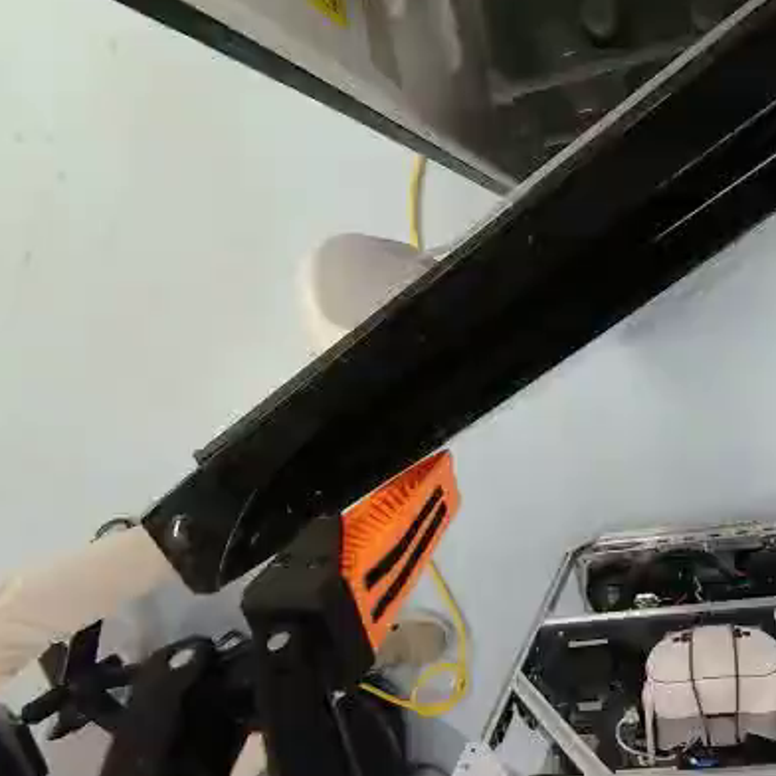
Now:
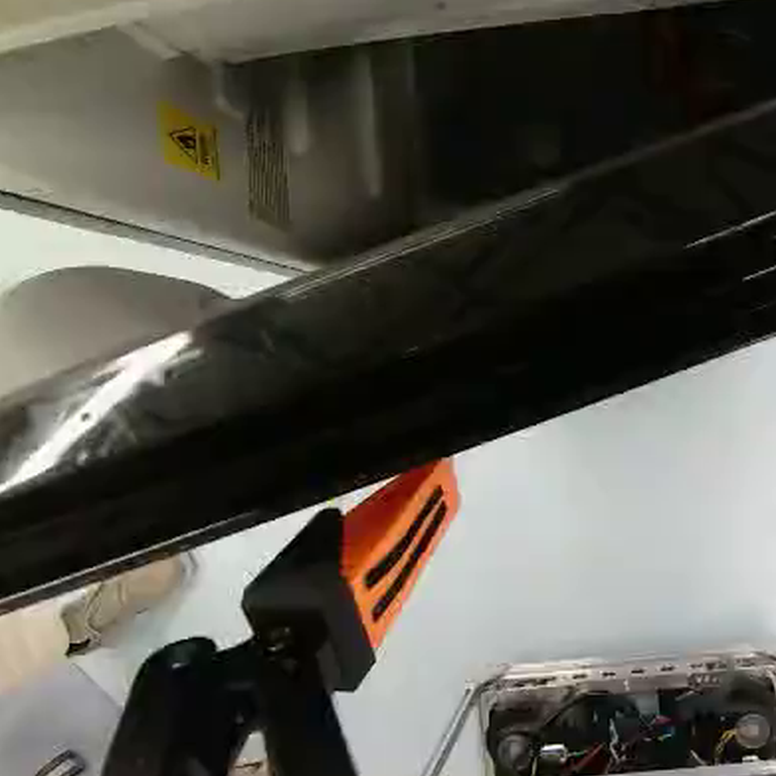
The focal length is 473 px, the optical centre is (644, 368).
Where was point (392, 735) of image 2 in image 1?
[502, 598]
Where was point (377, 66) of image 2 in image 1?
out of view
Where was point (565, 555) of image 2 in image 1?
[639, 439]
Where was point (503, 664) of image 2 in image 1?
[596, 532]
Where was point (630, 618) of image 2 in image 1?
[703, 493]
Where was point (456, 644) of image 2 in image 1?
[549, 521]
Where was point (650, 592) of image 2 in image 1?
[720, 470]
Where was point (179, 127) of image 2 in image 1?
out of view
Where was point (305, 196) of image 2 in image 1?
[407, 57]
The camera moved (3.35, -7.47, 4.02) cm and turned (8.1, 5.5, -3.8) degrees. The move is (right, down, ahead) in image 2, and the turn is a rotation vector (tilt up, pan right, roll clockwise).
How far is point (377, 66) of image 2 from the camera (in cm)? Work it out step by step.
Same point in image 1: out of view, so can't triangulate
Depth by eye ≈ 41.2 cm
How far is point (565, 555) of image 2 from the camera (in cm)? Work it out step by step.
Same point in image 1: (639, 439)
Lens distortion: small
Corrected for the turn = (639, 439) rotated by (-8.1, -5.5, 3.8) degrees = (585, 508)
Parallax in y = 508 - 555 = -47 px
Pixels from centre = 508 - 368 = 140 px
Depth = (focal length × move down - pixels from centre × move ahead) / parallax = (473 × (-7.47) - 140 × 4.02) / (-47) = (-3533.31 - 562.8) / (-47) = -4096.11 / (-47) = 87.2 cm
